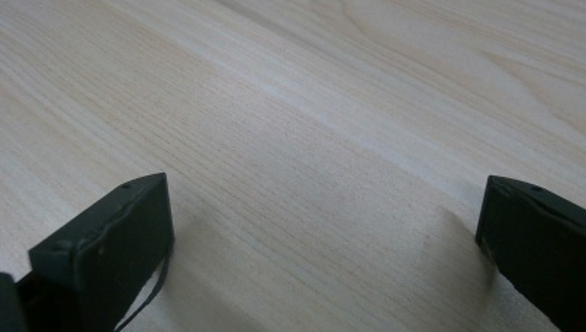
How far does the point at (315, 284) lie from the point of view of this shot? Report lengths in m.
0.094 m
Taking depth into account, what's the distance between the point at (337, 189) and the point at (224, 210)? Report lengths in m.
0.038 m
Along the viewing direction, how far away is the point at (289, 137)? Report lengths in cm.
11.6 cm
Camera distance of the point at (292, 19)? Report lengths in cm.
14.3 cm
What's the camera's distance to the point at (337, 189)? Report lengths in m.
0.107 m
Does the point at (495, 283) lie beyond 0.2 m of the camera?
no
